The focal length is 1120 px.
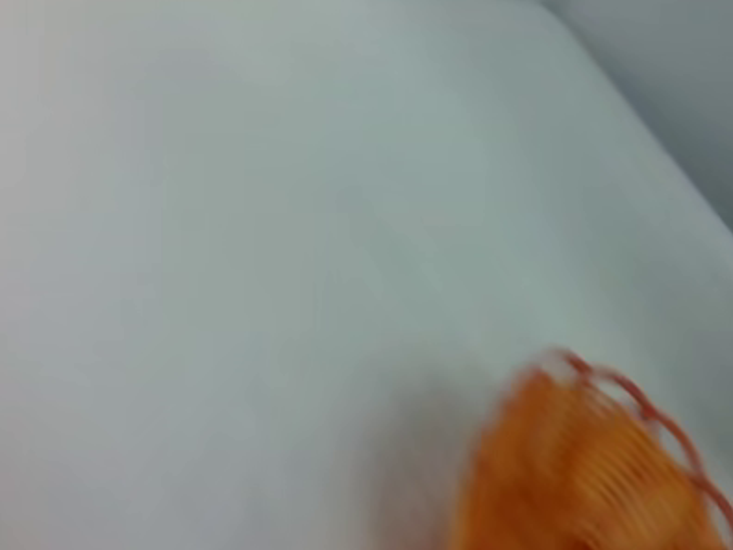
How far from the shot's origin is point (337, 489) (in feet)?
1.281

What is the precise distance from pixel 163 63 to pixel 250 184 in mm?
65

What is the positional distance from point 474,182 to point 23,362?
1.030 ft

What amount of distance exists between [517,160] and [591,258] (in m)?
0.071

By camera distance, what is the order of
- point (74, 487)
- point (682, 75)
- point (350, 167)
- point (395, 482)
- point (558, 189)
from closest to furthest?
1. point (74, 487)
2. point (395, 482)
3. point (350, 167)
4. point (558, 189)
5. point (682, 75)

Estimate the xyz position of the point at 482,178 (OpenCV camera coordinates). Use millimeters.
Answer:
(62, -51, 604)

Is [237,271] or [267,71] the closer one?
[237,271]

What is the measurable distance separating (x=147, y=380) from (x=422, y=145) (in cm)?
26.1

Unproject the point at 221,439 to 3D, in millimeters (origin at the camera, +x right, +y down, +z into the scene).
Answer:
(-48, 54, 369)

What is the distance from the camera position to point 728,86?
33.27 inches

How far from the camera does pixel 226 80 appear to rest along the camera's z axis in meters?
0.500

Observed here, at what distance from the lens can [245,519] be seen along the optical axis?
1.167ft

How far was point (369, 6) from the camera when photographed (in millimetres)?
652

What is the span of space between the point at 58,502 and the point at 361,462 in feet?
0.407

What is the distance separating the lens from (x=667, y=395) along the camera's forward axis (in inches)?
23.38

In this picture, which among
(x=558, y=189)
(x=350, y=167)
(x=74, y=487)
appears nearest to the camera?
(x=74, y=487)

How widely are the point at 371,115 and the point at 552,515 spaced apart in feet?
0.754

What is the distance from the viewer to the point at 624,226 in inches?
27.35

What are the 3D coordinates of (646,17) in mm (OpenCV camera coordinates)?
(211, -194, 864)

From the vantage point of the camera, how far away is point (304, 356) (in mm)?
420

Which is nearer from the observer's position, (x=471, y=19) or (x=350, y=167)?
(x=350, y=167)

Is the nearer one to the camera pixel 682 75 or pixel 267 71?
pixel 267 71

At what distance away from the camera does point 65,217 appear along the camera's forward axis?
1.253ft
